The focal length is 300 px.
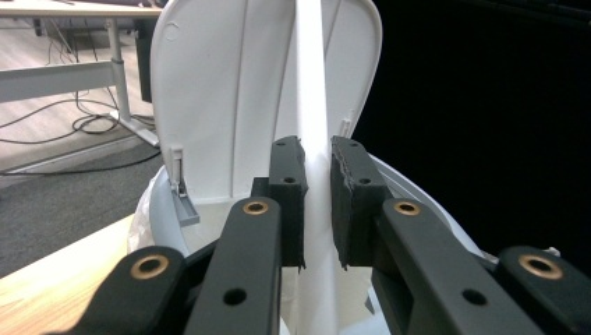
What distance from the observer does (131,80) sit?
7.606ft

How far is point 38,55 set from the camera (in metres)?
2.49

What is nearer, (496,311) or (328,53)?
(496,311)

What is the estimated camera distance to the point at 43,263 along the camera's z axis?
1.289 feet

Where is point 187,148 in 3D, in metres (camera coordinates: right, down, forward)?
(-0.065, -0.012, 0.183)

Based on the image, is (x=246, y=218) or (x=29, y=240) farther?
(x=29, y=240)

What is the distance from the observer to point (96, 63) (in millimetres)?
1626

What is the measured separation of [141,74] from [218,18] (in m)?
2.03

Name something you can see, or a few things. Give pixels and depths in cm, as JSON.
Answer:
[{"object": "white stick", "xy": [311, 105], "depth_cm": 12.0}, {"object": "open lid", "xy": [222, 98], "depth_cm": 17.8}]

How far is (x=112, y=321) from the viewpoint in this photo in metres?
0.05

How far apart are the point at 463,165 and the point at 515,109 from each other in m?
0.21

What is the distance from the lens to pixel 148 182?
58.75 inches

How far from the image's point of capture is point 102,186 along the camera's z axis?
1408 millimetres

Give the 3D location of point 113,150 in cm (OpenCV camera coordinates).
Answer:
(-99.7, -9.7, 164.9)

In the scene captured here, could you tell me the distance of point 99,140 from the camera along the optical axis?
1.70 m

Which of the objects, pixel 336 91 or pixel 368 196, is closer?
pixel 368 196

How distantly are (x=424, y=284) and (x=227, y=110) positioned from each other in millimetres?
156

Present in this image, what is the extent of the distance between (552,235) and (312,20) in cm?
104.6
